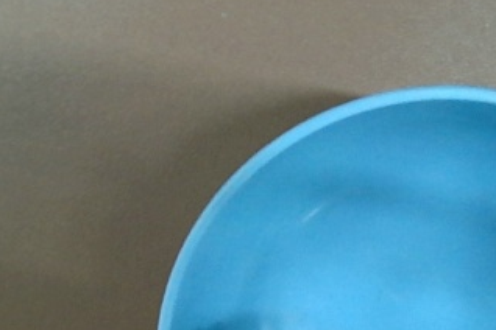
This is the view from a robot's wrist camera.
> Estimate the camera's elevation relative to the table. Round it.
It's 19 centimeters up.
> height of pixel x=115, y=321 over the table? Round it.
It's 0 centimeters up.
